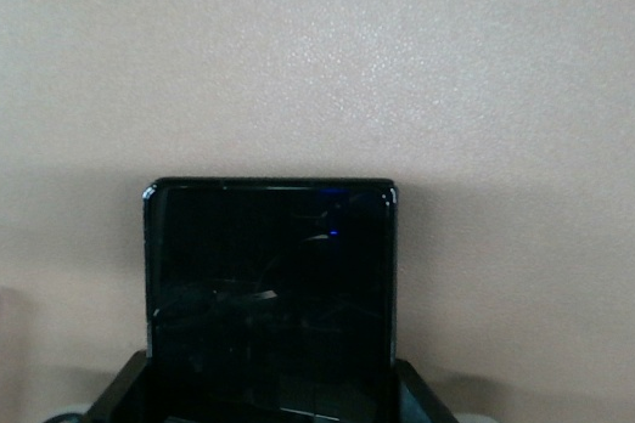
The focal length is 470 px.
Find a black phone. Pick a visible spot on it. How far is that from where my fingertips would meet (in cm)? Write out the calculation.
Where the fingertips would meet: at (274, 370), depth ~ 16.4 cm
Black phone: at (271, 271), depth ~ 12.9 cm
Forward = object depth - fingertip depth = 12.9 - 16.4 = -3.5 cm
Right of the fingertips ~ 0.1 cm
Down from the fingertips ~ -4.1 cm
Distance = sqrt(forward**2 + right**2 + down**2) = sqrt((-3.5)**2 + 0.1**2 + (-4.1)**2) = 5.4 cm
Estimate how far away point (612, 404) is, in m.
0.138
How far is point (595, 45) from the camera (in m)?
0.128
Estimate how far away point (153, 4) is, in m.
0.136
